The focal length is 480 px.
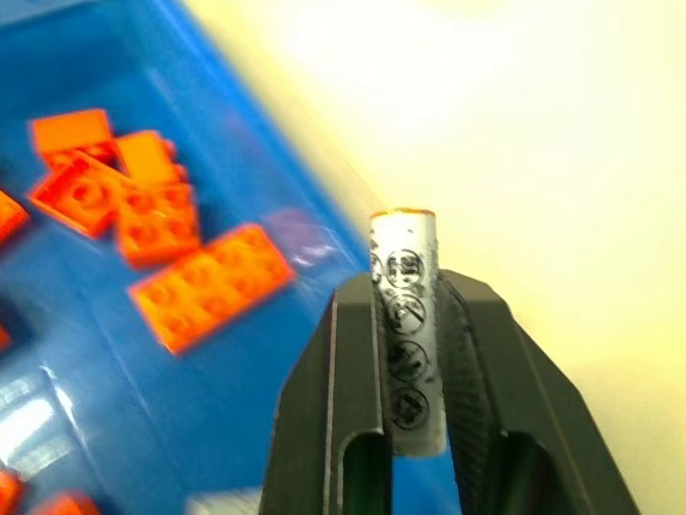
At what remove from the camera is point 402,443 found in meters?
0.089

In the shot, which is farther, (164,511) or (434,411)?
(164,511)

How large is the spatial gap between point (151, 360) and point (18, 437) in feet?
0.175

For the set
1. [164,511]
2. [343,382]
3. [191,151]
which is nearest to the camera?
[343,382]

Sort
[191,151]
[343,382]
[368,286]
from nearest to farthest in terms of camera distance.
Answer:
[343,382] → [368,286] → [191,151]

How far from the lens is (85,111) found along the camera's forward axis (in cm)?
23.7

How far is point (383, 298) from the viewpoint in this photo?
0.091 m

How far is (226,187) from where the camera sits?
9.13 inches

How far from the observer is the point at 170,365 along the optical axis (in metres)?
0.195

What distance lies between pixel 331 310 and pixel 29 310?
0.569 ft

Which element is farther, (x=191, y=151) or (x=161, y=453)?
(x=191, y=151)

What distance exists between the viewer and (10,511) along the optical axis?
0.165 m

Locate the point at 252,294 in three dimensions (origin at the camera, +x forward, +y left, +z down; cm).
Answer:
(20.6, 4.0, 1.6)

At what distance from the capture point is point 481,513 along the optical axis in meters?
0.066

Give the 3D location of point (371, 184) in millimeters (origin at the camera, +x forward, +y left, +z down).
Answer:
(258, -15, -40)

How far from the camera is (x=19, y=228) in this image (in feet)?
0.670

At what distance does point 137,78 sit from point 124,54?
0.019m

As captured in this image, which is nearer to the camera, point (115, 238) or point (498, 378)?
point (498, 378)

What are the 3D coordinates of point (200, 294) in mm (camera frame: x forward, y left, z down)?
(202, 61, 16)

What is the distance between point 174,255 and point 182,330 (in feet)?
0.114

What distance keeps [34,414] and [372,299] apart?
0.167m

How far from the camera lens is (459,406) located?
7.3cm
